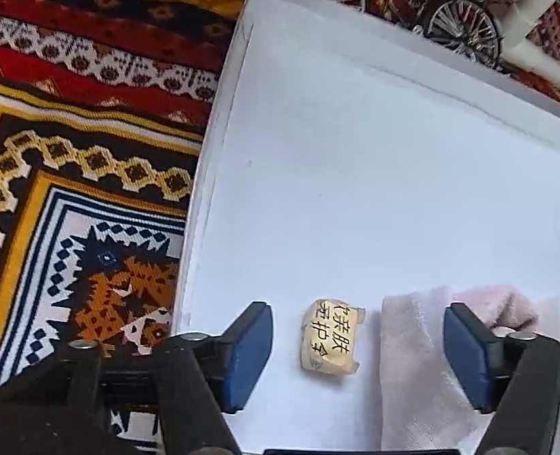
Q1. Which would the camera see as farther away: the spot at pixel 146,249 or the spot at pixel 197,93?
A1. spot at pixel 197,93

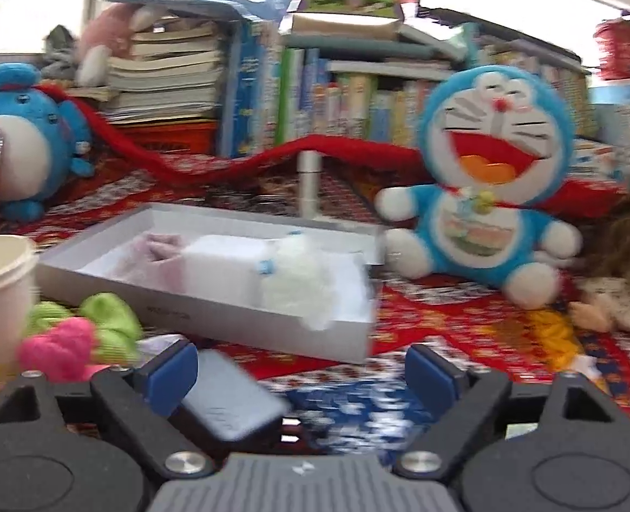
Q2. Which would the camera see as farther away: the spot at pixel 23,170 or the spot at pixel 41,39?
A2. spot at pixel 41,39

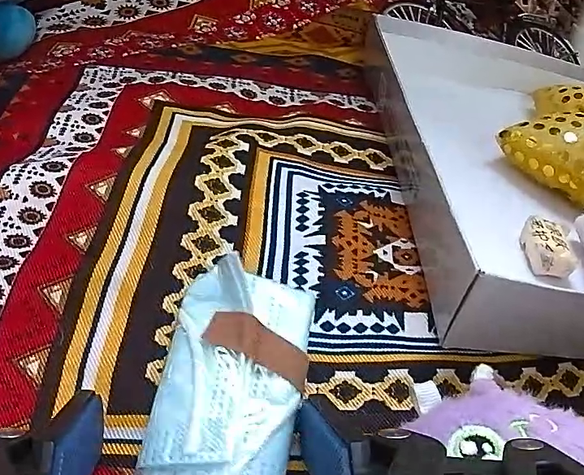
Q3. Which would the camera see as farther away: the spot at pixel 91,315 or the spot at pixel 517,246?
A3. spot at pixel 517,246

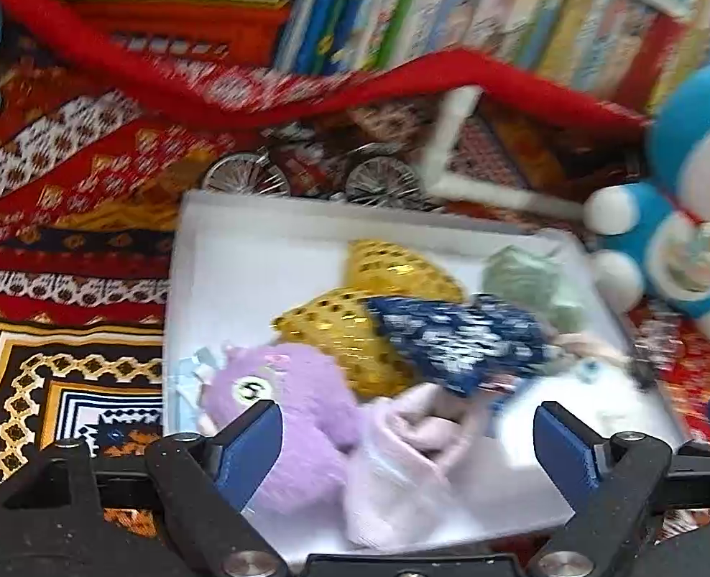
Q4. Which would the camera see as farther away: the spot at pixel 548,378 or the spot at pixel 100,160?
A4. spot at pixel 100,160

